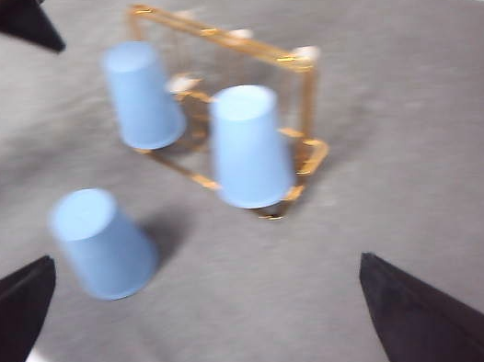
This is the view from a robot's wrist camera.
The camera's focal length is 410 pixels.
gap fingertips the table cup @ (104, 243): 11 in
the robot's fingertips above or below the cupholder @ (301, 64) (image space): below
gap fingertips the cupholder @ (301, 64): 12 in
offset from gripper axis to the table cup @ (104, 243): left: 4 in / down: 5 in
